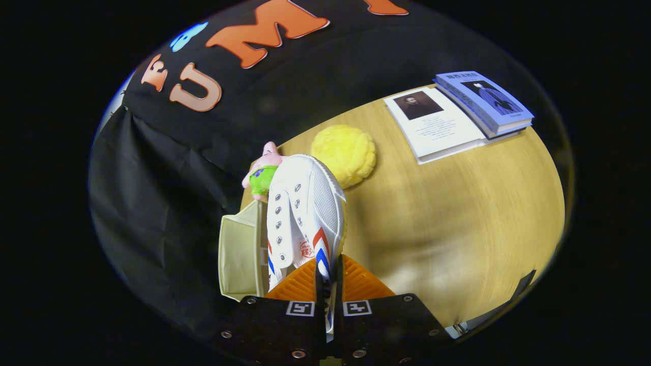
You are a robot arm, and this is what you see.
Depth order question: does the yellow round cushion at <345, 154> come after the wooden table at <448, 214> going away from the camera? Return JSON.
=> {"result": true}
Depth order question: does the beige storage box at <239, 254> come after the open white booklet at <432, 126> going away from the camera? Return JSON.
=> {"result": true}
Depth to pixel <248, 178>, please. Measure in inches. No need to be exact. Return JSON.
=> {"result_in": 24}
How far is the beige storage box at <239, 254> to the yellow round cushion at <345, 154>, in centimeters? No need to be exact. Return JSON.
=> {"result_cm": 45}
